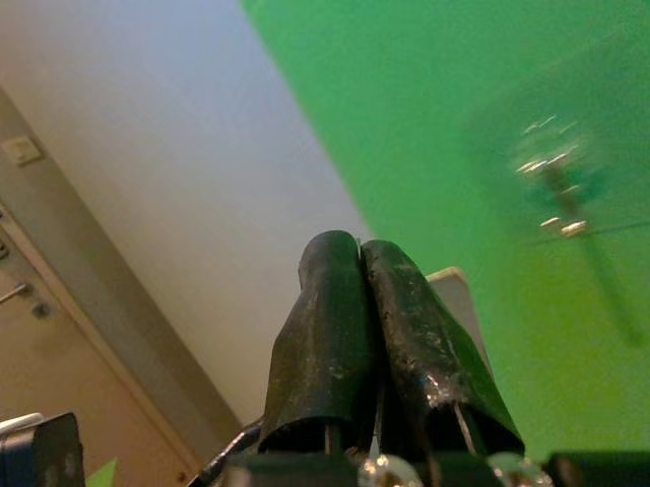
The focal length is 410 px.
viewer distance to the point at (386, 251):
0.082m
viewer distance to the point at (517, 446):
0.067m
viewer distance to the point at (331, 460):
0.057m
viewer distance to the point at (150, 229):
0.871m
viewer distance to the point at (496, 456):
0.063m
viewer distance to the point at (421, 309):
0.067m
